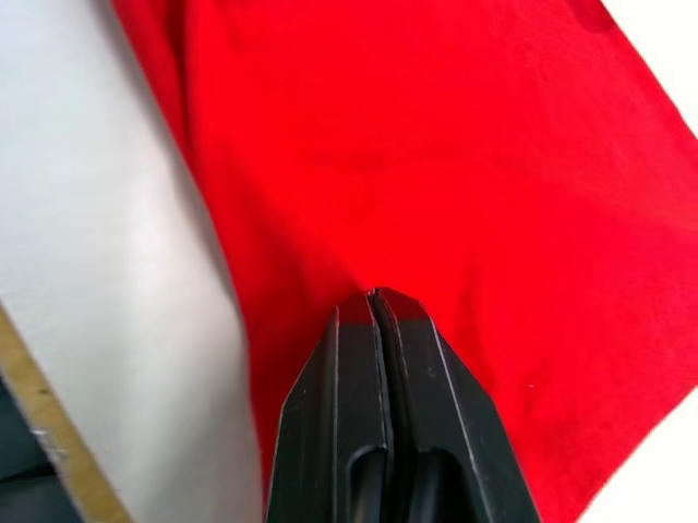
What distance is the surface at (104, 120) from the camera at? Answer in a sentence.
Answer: Seen from the camera, the surface at (104, 120) lies at a depth of 10.7 centimetres.
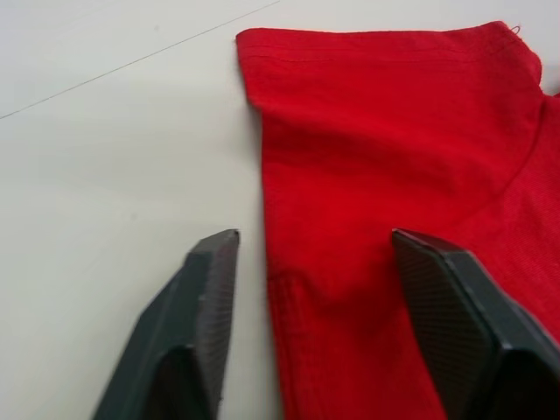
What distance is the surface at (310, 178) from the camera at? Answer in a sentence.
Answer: Seen from the camera, the surface at (310, 178) lies at a depth of 10.7 centimetres.
